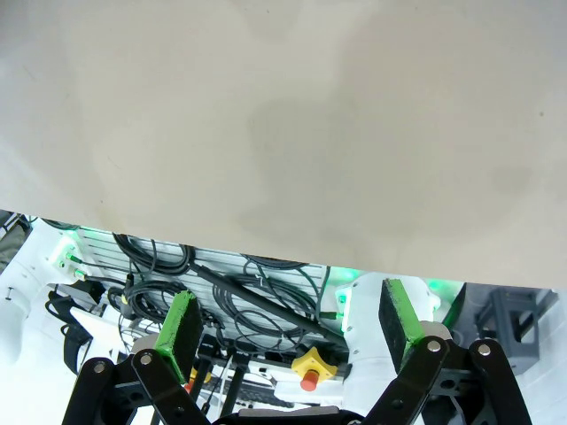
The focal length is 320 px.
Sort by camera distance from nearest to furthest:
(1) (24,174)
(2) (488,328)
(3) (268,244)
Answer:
(3) (268,244)
(1) (24,174)
(2) (488,328)

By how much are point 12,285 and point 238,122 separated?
0.699 m

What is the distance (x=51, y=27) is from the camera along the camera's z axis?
7.51 inches

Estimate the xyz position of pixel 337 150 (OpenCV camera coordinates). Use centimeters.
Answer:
(3.8, -5.0, 22.4)

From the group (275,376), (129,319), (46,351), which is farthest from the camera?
(46,351)

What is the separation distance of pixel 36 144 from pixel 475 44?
1.442 ft

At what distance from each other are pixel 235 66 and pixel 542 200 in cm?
25.7

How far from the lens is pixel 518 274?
0.257 m

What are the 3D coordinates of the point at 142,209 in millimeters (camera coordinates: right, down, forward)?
(-153, -12, 323)

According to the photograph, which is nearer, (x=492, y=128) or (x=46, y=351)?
(x=492, y=128)

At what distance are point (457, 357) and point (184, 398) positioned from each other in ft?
0.281

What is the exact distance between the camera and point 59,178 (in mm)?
327

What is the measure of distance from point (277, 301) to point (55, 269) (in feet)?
1.833

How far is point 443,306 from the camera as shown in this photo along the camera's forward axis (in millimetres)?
514

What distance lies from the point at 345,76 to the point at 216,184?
144 mm

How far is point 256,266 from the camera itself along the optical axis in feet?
1.891

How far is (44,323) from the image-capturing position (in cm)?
272.1

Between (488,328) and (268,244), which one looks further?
(488,328)

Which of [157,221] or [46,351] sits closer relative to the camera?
[157,221]

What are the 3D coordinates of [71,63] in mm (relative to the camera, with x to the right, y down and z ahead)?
(-190, -140, 216)

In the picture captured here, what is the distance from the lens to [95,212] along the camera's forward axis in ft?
1.159

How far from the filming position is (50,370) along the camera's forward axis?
92.90 inches

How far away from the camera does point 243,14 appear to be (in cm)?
17.1
